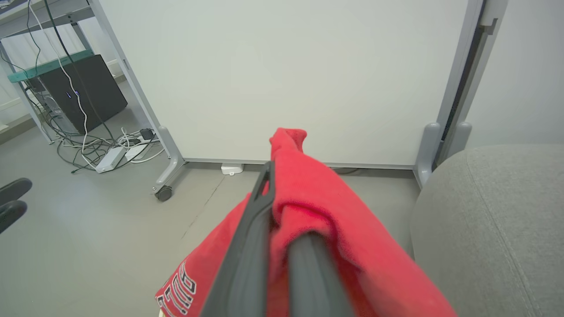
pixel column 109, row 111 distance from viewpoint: 170.5 centimeters
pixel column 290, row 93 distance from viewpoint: 65.7 centimeters
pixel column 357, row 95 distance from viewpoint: 61.5 centimeters
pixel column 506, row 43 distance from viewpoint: 45.5 centimeters
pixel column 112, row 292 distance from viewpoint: 59.5 centimeters
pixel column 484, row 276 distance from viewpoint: 23.5 centimeters
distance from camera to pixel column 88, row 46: 162.0 centimeters
